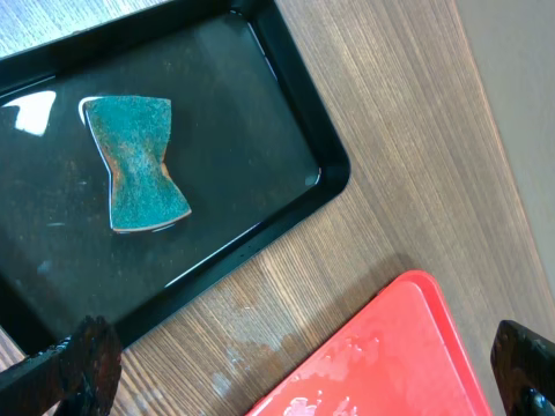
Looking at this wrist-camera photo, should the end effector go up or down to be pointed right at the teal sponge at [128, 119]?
up
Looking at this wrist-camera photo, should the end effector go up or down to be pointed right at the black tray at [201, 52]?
up
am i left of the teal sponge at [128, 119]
nope
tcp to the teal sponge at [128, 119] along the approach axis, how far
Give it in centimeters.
18.2 cm
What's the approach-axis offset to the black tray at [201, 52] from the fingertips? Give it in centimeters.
25.9 cm
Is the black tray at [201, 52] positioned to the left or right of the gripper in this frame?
left
